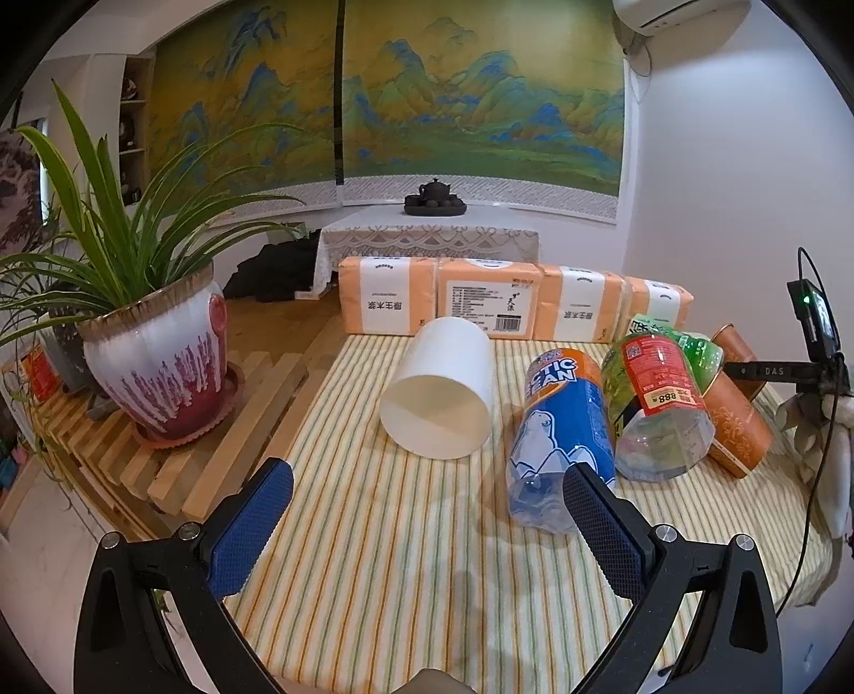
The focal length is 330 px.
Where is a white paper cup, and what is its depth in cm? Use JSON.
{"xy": [441, 390], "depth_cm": 20.4}
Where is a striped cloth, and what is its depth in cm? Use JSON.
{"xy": [401, 534], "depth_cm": 18.2}
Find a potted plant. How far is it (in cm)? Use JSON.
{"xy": [160, 363], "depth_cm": 19.5}
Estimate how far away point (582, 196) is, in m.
1.442
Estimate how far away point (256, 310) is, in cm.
123.2
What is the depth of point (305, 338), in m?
1.021
